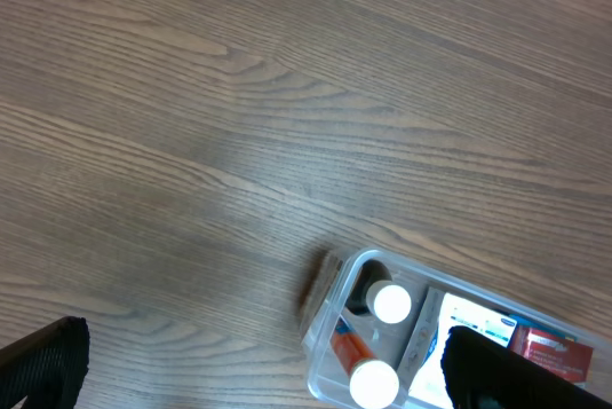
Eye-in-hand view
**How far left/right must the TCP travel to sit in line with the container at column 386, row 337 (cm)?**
13.1 cm right

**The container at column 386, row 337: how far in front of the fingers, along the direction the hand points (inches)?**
9.0 in

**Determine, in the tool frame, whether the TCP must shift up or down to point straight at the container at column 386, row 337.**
down

